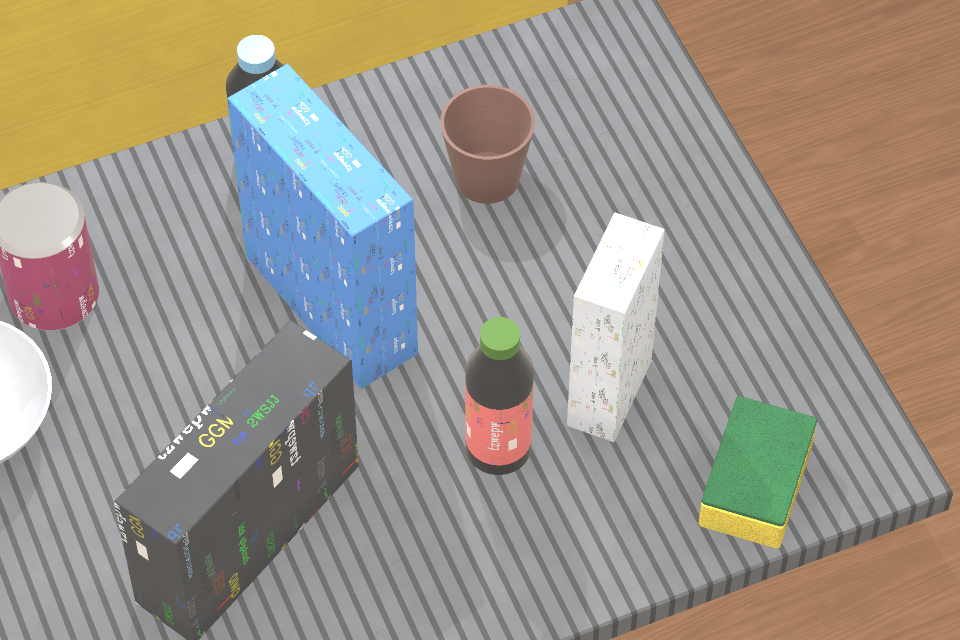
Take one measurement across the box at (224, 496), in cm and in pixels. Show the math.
Physical size ≈ 24.4 cm
Edges: (134, 594), (350, 360)
Size in the image = √((350 − 134)² + (594 − 360)²) = 318 px
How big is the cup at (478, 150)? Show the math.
Physical size ≈ 9.6 cm
Edges: (466, 197), (497, 86)
Size in the image = √((497 − 466)² + (197 − 86)²) = 115 px
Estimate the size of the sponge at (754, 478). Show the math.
Physical size ≈ 10.7 cm
Edges: (736, 536), (777, 407)
Size in the image = √((777 − 736)² + (536 − 407)²) = 135 px
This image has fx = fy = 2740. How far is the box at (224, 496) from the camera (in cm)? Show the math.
Distance = focal length × physical size ÷ size in the image = 2740 × 24.4 ÷ 318 = 210.2 cm
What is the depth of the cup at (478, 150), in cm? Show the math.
Distance = focal length × physical size ÷ size in the image = 2740 × 9.6 ÷ 115 = 228.7 cm
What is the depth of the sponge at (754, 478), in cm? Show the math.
Distance = focal length × physical size ÷ size in the image = 2740 × 10.7 ÷ 135 = 217.2 cm
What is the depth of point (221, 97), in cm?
261.2
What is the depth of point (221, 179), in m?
2.308
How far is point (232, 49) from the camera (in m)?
2.563
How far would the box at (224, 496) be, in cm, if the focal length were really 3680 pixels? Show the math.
Distance = focal length × physical size ÷ size in the image = 3680 × 24.4 ÷ 318 = 282.4 cm
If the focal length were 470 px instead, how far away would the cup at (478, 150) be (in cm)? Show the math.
Distance = focal length × physical size ÷ size in the image = 470 × 9.6 ÷ 115 = 39.2 cm
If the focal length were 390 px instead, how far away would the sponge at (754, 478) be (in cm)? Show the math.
Distance = focal length × physical size ÷ size in the image = 390 × 10.7 ÷ 135 = 30.9 cm
